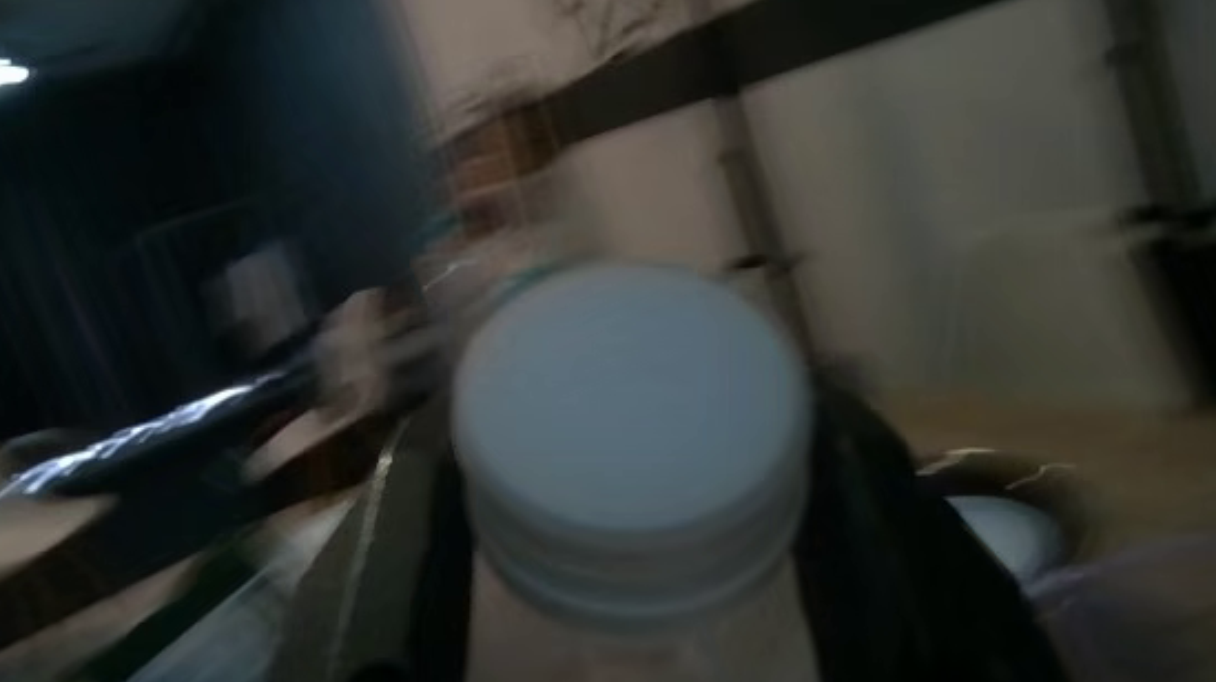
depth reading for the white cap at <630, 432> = 0.081 m.
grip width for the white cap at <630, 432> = 0.033 m.
